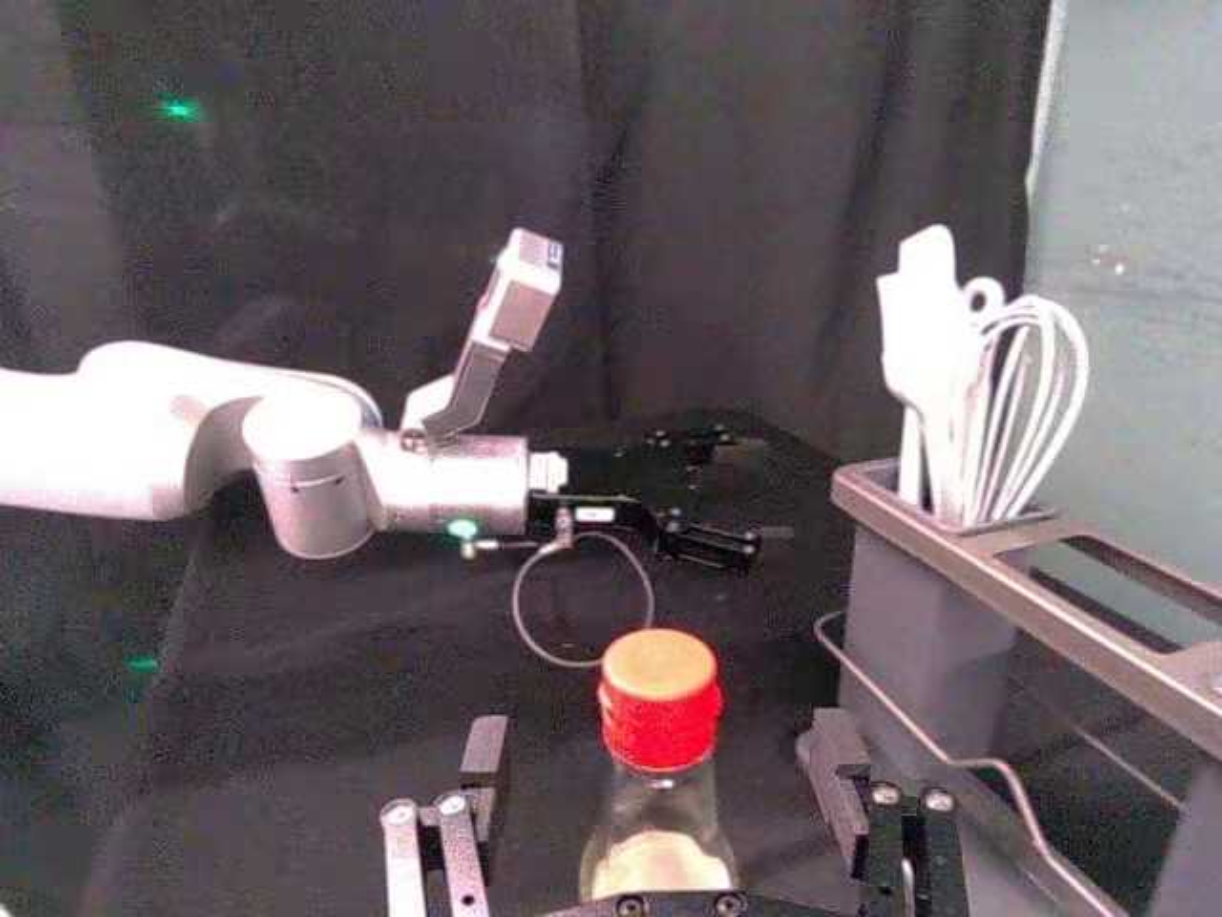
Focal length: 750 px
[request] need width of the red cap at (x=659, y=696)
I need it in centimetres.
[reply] That'd be about 3.0 centimetres.
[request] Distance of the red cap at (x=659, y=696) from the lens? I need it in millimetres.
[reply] 180 millimetres, roughly.
